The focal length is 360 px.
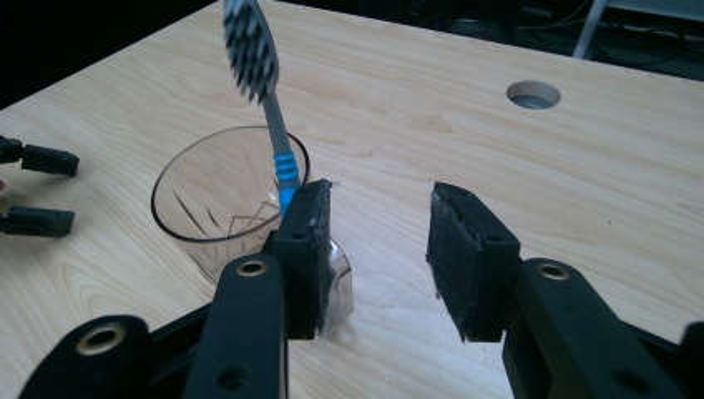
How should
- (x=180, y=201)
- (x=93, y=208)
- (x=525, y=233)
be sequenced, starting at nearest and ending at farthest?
(x=180, y=201) → (x=525, y=233) → (x=93, y=208)

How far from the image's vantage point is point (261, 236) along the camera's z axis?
15.2cm

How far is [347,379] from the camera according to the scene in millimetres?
202

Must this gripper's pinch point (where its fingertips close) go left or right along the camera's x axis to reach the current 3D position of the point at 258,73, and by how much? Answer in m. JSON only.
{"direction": "left", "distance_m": 0.037}

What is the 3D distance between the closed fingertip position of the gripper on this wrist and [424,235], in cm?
15.5

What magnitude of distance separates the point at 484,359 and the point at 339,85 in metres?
0.308

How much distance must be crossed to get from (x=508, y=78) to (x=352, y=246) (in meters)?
0.256

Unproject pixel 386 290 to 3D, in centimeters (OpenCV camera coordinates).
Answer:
(2.3, 5.9, 23.5)

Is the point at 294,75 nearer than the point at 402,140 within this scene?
No

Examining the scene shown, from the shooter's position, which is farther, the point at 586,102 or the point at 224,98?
the point at 224,98

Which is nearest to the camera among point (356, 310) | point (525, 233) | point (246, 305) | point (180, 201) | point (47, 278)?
point (246, 305)

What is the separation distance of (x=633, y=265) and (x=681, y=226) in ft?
0.167

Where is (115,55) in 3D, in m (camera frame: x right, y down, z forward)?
(-0.346, -0.210, 0.525)

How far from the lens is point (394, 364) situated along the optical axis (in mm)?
204

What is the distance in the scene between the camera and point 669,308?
8.18 inches

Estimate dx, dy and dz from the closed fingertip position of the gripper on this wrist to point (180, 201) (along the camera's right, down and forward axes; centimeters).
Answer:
(-10.0, -0.5, 7.9)

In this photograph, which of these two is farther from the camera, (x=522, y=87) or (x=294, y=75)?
(x=294, y=75)

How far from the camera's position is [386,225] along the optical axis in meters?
0.269

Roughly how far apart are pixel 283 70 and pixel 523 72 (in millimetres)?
273

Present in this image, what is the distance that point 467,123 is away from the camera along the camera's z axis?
0.335m

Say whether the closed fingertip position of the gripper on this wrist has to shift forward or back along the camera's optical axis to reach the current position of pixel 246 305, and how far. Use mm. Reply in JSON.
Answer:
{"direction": "back", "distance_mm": 51}

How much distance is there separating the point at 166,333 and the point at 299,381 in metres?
0.162

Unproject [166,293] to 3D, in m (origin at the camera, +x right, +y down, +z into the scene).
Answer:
(-0.129, 0.066, 0.252)

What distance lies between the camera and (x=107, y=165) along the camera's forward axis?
35.6 cm

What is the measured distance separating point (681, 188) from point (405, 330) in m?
0.230

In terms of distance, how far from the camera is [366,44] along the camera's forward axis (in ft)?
1.504

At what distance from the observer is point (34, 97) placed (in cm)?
46.9
